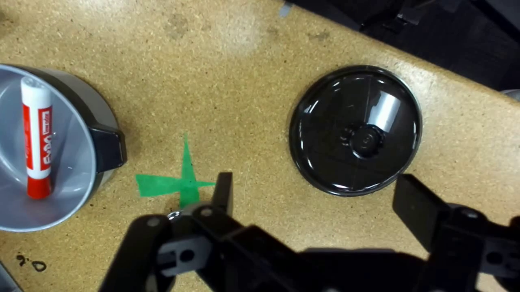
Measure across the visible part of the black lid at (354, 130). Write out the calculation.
True size: about 12.1 cm
Edges: (306, 179), (403, 82)
Apparent size = sqrt((403 - 306)^2 + (179 - 82)^2) = 137 px
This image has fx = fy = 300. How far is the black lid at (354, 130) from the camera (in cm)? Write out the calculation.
Distance from the camera = focal length * true size / apparent size = 300 * 12.1 / 137 = 26.5 cm
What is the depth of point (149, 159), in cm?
27.9
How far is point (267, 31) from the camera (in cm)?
25.3
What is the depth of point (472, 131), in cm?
28.5
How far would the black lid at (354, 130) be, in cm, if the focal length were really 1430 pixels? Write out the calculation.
Distance from the camera = focal length * true size / apparent size = 1430 * 12.1 / 137 = 126.3 cm
